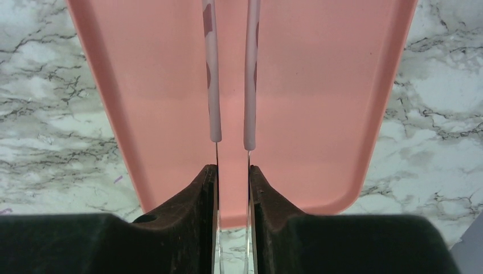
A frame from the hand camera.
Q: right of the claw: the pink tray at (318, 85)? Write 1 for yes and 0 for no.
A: 1
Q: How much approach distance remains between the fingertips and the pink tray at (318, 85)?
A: Something like 79 millimeters.
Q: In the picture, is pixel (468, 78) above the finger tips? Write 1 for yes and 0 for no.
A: 1.
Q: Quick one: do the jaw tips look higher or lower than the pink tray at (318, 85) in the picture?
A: The jaw tips are lower in the picture.
